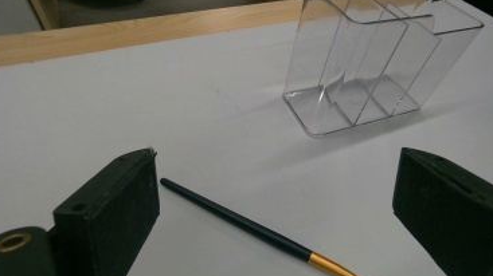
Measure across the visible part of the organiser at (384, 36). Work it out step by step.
True span ≈ 13.4 cm
Edge pixels: (290, 60), (456, 60)
Span in pixels = 456 - 290 = 166 px
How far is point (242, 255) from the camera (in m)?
0.177
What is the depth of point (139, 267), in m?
0.168
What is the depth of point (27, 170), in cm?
20.2
